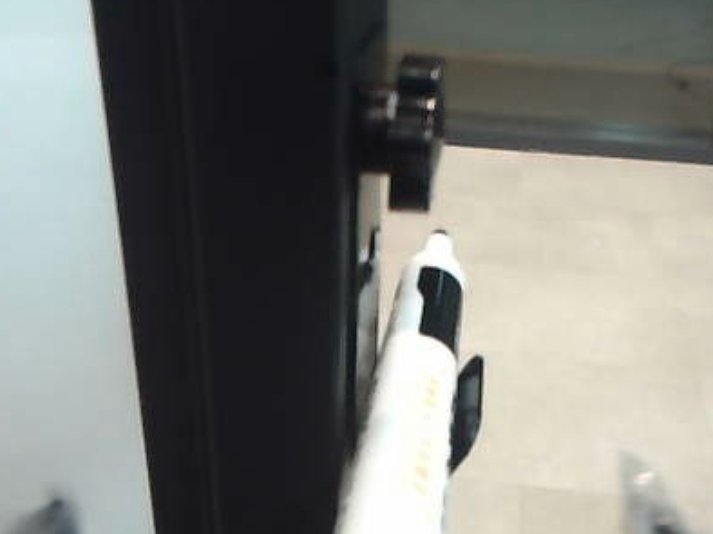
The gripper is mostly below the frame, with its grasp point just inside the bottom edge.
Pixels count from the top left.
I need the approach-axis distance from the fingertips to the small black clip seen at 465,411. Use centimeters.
3.5 cm.
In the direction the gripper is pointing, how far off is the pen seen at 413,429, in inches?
1.0 in.
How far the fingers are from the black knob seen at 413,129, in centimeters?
4.8 cm.
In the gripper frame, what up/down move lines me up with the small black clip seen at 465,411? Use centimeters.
Down by 2.0 cm.
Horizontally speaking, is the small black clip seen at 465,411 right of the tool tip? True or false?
True.
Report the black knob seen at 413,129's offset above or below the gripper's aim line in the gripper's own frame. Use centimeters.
Up by 3.1 cm.
